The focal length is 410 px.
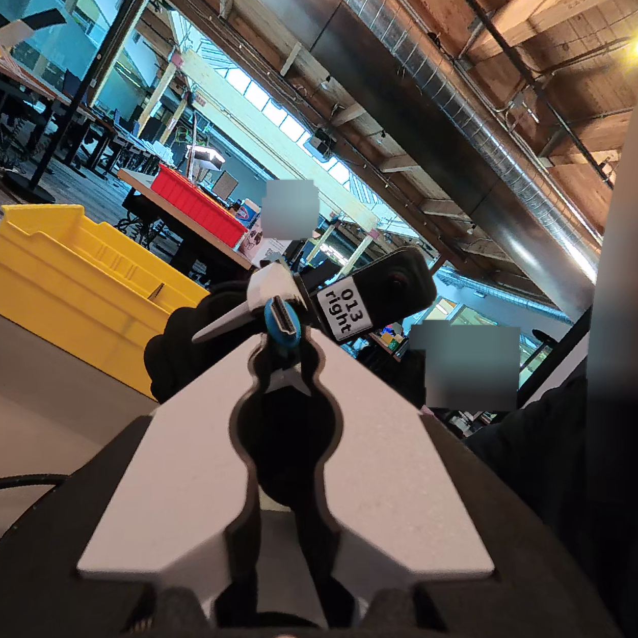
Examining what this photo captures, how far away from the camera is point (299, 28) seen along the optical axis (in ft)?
13.458

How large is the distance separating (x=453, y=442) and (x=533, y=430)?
1.388 ft

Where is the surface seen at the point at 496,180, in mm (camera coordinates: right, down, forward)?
(1783, -1349, 4659)

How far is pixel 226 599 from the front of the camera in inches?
10.34

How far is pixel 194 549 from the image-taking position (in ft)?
0.194

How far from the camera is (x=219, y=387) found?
0.329ft

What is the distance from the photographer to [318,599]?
1.110ft

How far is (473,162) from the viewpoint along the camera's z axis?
14.994 ft

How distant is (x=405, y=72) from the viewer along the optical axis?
4217 mm

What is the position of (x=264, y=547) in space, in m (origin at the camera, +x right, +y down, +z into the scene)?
(-0.052, 0.215, 0.351)

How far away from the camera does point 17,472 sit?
0.251 m

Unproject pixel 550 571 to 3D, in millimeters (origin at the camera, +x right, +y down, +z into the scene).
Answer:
(35, 39, 61)

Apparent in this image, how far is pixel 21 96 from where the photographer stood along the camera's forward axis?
308.7cm
